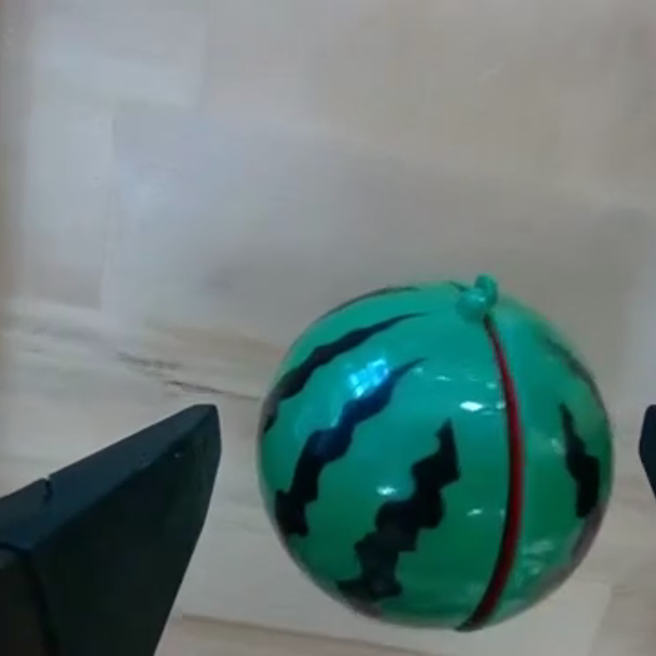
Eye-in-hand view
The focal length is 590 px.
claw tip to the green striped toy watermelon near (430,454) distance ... 2.7 cm.
